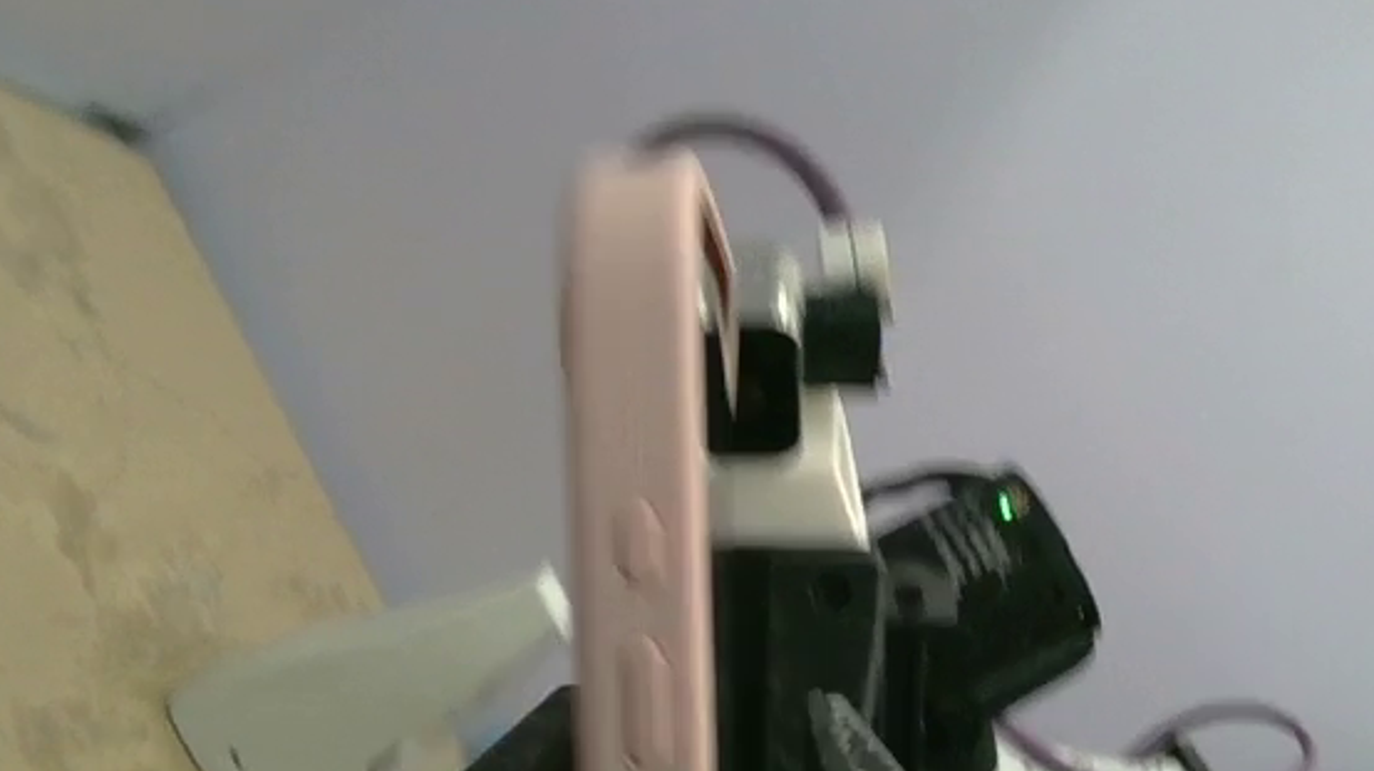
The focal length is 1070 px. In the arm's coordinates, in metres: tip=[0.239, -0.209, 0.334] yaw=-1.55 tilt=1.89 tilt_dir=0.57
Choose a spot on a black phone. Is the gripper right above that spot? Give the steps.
Black phone: at (643, 650)
Going straight down, the gripper lands: below the image
Gap right in the image ≈ -0.021 m
Gap up in the image ≈ -0.042 m, after correcting for the viewing angle (in raw pixels, the point is above the landing spot)
Image right, in the arm's axes = (cos(yaw), sin(yaw)) = (cos(-1.55), sin(-1.55)) = (0.021, -1.000)
Image up, in the arm's axes = (-sin(yaw), cos(yaw)) = (1.000, 0.021)
Move = gap right × image right + gap up × image up = -0.021 × (0.021, -1.000) + (-0.042) × (1.000, 0.021) = (-0.042, 0.020) m
Target = tip + move = (0.239, -0.209) + (-0.042, 0.020) = (0.197, -0.189) m
Distance to move = √((-0.042)² + 0.020²) = 0.047 m
Lined up (within 0.02 m)? 0.047 ≥ 0.02, so no
